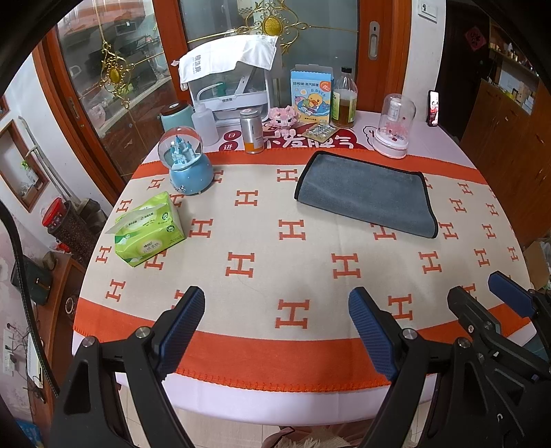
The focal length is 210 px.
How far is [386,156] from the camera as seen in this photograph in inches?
19.19

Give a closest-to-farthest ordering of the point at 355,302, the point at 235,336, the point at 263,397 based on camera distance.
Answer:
1. the point at 355,302
2. the point at 263,397
3. the point at 235,336

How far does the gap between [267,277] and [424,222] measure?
0.313 meters

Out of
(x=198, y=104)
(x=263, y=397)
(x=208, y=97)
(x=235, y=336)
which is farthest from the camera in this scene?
(x=208, y=97)

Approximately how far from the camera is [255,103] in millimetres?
552

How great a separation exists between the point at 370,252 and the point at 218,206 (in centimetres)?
30.3

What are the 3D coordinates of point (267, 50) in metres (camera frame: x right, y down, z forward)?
(-0.018, -0.496, 0.418)

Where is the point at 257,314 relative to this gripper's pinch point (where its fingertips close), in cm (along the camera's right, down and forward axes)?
(-2.5, 8.4, 16.6)

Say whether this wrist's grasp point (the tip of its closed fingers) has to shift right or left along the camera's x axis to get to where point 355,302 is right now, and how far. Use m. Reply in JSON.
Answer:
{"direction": "right", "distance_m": 0.044}

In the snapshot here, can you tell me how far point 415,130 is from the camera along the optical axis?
0.587 meters

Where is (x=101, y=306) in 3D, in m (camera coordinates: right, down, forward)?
(-0.352, 0.149, 0.306)

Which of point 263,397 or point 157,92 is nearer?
point 263,397

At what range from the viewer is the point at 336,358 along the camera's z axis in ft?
0.816

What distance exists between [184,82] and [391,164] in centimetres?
62.4

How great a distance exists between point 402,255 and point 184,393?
424mm

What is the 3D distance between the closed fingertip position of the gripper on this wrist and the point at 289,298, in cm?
18.9

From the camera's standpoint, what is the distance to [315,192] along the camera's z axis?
1.266 ft

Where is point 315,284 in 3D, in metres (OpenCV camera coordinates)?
(0.064, 0.078, 0.316)

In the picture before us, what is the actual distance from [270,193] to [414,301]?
13.45 inches

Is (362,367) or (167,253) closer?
(362,367)

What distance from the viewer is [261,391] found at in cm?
23.0

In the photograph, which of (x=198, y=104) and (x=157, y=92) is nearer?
(x=198, y=104)

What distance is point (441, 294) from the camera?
10.84 inches

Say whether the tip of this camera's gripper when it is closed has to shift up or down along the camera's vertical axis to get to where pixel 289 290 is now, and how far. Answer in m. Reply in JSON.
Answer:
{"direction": "down", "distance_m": 0.052}

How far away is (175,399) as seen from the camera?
219 mm

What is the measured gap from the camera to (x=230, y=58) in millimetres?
415

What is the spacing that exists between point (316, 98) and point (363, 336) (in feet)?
2.097
